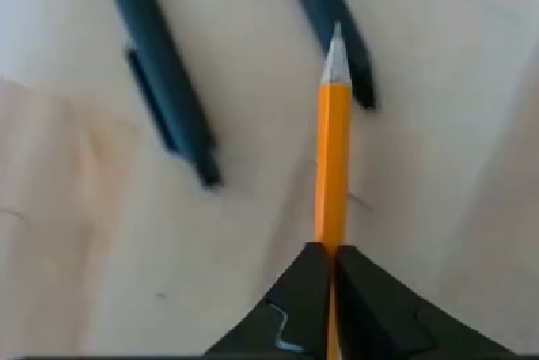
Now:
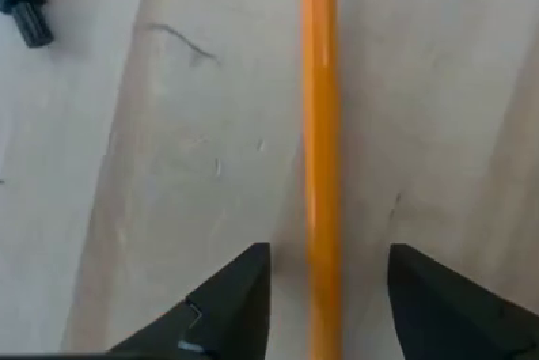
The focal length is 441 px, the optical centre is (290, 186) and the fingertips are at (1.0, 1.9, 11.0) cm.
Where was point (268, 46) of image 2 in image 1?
[415, 198]
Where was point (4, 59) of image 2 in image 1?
[174, 193]
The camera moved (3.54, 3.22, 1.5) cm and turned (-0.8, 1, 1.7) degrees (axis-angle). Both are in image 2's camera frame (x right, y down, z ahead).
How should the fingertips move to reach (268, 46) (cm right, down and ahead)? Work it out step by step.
Same point in image 1: (415, 198)
Lens distortion: small
With the camera's turn undone = (415, 198) rotated by (0.8, -1, -1.7) degrees = (407, 188)
Disparity in y = 188 - 46 = 142 px
Pixels from centre = 188 - 186 = 2 px
Depth = (focal length · move down - pixels from centre · move ahead) / disparity = (441 · 3.22 - 2 · 1.5) / 142 = (1420.02 - 3) / 142 = 1417.02 / 142 = 10.0 cm
Right of the camera = (x - centre x) · depth / focal length = (268 - 290) · 10.0 / 441 = -0.5 cm
Down from the camera = (y - centre y) · depth / focal length = (46 - 186) · 10.0 / 441 = -3.2 cm
From the fingertips = (right, down, depth) - fingertips = (-0.5, -3.2, 10.0) - (1.0, 1.9, 11.0) = (-1.5, -5.1, -1.0) cm
Is that point where the fingertips would close? no
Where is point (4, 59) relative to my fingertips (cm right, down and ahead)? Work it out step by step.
Same point in image 1: (174, 193)
Lens distortion: small
With the camera's turn undone = (174, 193) rotated by (0.8, -1, -1.7) degrees = (166, 190)
Disparity in x = 166 - 4 = 162 px
Pixels from centre = 166 - 290 = -124 px
Depth = (focal length · move right - pixels from centre · move ahead) / disparity = (441 · 3.54 - (-124) · 1.5) / 162 = (1561.14 - (-186)) / 162 = 1747.14 / 162 = 10.8 cm
Right of the camera = (x - centre x) · depth / focal length = (4 - 290) · 10.8 / 441 = -7.0 cm
Down from the camera = (y - centre y) · depth / focal length = (59 - 186) · 10.8 / 441 = -3.1 cm
From the fingertips = (right, down, depth) - fingertips = (-7.0, -3.1, 10.8) - (1.0, 1.9, 11.0) = (-8.0, -5.0, -0.2) cm
Is that point where the fingertips would close? no
